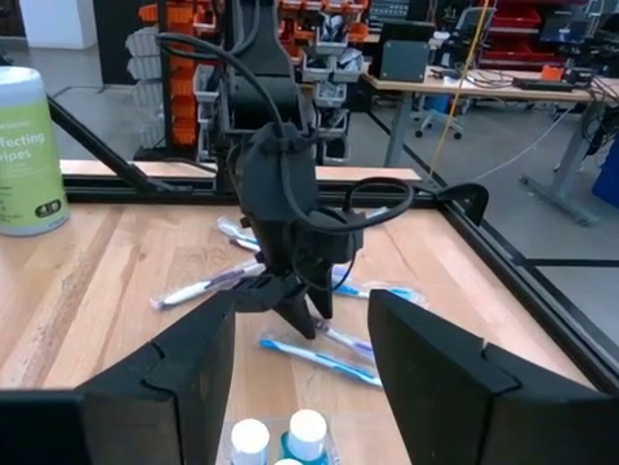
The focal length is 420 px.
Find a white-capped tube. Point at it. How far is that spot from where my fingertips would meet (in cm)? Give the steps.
Where the fingertips would meet: at (301, 304), depth ≈ 10.9 cm
White-capped tube: at (249, 433), depth ≈ 25.2 cm
Ahead = object depth − fingertip depth = 25.2 − 10.9 = 14.3 cm
Right of the fingertips ≈ -1.8 cm
Down from the fingertips ≈ 10.3 cm
Total distance = √(ahead² + right² + down²) = √(14.3² + (-1.8)² + 10.3²) = 17.7 cm
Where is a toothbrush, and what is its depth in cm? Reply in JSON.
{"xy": [320, 359], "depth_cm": 41.7}
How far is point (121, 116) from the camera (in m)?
3.509
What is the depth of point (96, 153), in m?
0.640
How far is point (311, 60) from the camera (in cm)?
208.0
